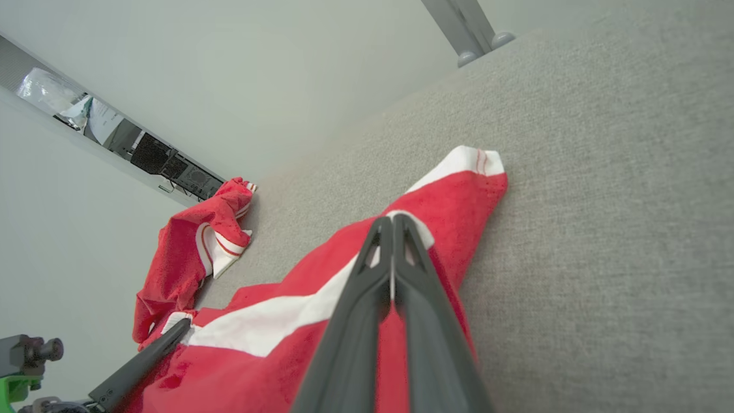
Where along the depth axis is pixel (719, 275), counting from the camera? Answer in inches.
3.7 inches
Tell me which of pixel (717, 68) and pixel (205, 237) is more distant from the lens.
Pixel (205, 237)
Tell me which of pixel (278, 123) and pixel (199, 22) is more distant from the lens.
Pixel (278, 123)
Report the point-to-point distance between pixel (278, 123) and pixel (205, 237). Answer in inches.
21.2 inches
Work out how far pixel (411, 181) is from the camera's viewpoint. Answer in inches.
9.3 inches
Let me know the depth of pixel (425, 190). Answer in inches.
6.4 inches
